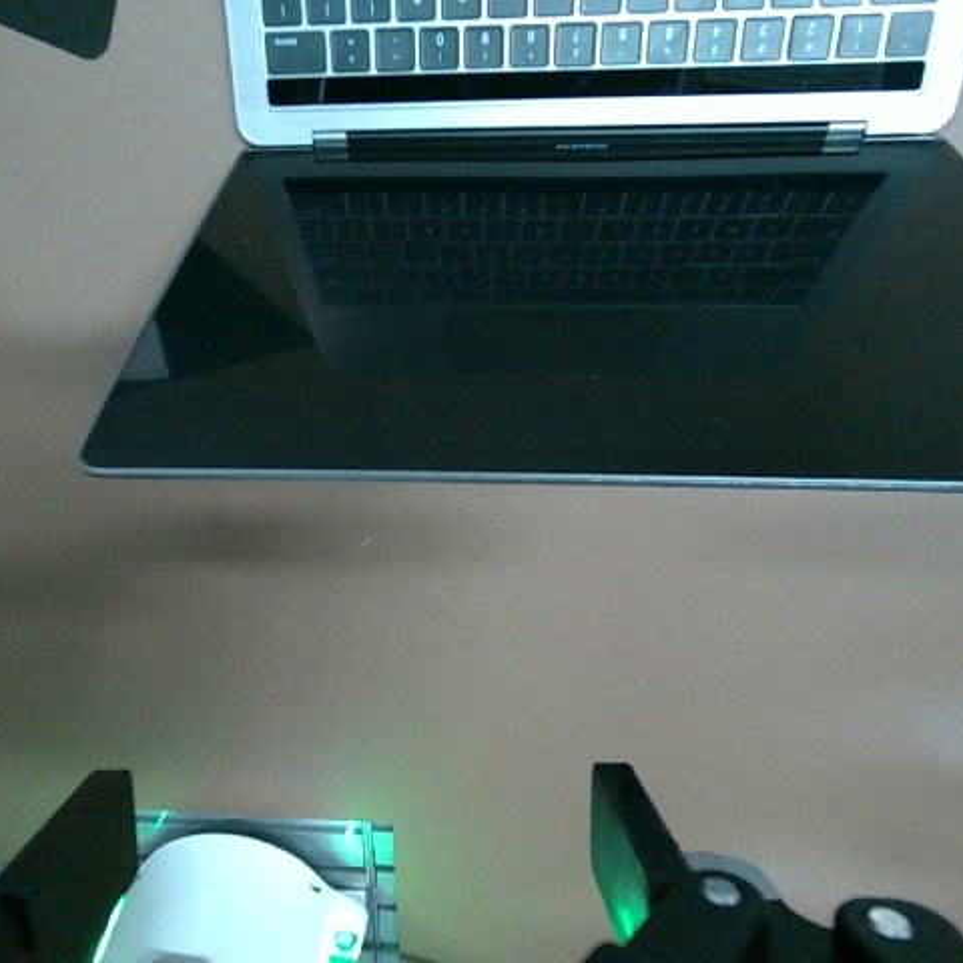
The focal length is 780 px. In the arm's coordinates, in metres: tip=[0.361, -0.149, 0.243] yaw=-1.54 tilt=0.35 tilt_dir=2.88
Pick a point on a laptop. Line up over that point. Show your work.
Laptop: pixel (598, 241)
Going straight down, the gripper lands at: (443, 408)
Offset right in the image: about 0.063 m
Offset up in the image: about 0.088 m
Image right, in the arm's axes = (cos(yaw), sin(yaw)) = (cos(-1.54), sin(-1.54)) = (0.031, -1.000)
Image up, in the arm's axes = (-sin(yaw), cos(yaw)) = (1.000, 0.031)
Move = offset right * image right + offset up * image up = 0.063 * (0.031, -1.000) + 0.088 * (1.000, 0.031) = (0.090, -0.060) m
New position = tip + move = (0.361, -0.149) + (0.090, -0.060) = (0.451, -0.209) m
Length of the move = sqrt(0.090^2 + (-0.060)^2) = 0.108 m
Lined up to begin with (within 0.02 m)? 0.108 >= 0.02, so no
